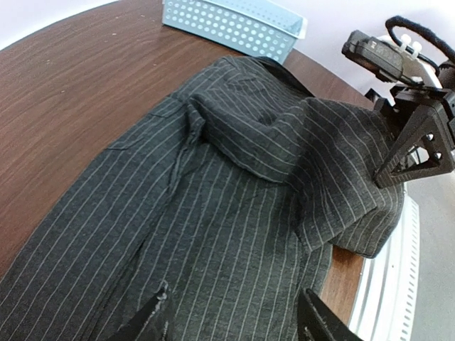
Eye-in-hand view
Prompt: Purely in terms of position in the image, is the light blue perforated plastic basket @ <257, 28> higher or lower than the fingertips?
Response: higher

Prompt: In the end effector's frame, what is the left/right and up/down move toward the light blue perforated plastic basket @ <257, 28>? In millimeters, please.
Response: right: 38 mm and up: 181 mm

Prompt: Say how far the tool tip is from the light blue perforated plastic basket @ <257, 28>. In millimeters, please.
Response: roughly 436 mm

